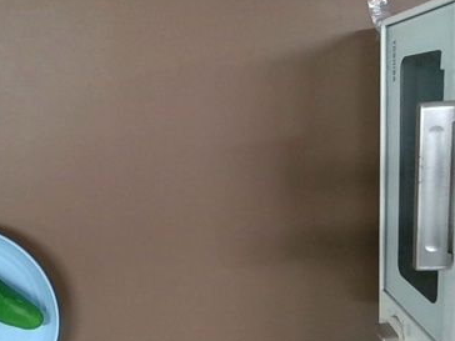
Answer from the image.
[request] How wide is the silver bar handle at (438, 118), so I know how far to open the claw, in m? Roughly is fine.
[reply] About 0.03 m.
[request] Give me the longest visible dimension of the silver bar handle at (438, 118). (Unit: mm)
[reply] About 133 mm.
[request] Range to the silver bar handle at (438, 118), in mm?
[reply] About 363 mm.
